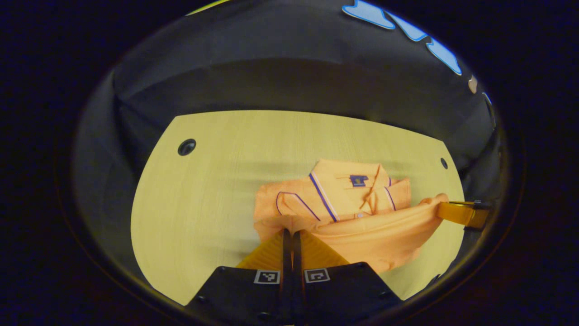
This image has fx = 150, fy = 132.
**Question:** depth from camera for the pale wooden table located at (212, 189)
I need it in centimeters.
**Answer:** 27.0cm

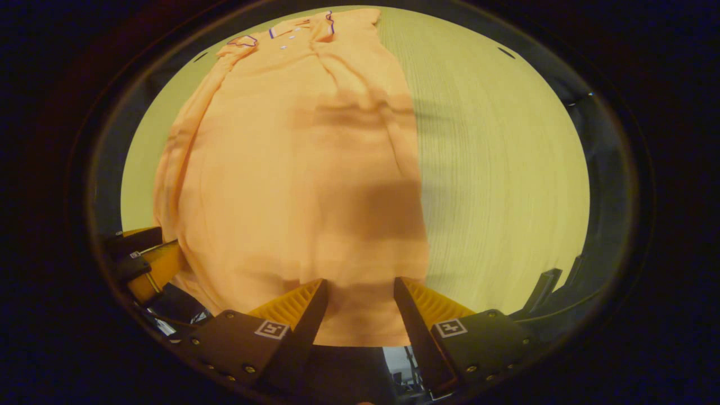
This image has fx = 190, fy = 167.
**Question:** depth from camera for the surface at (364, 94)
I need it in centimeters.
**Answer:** 11.5cm

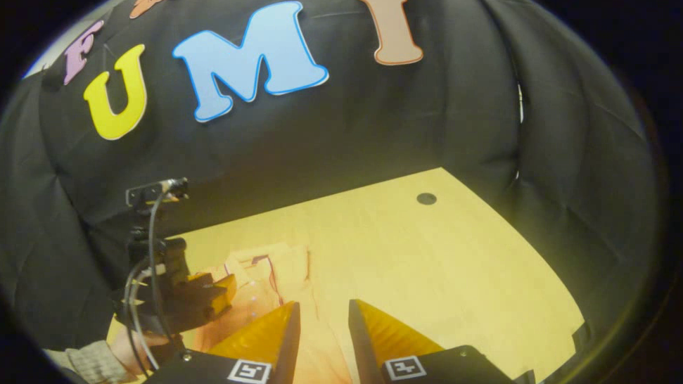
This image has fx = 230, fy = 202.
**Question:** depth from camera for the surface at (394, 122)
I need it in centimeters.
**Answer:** 38.6cm

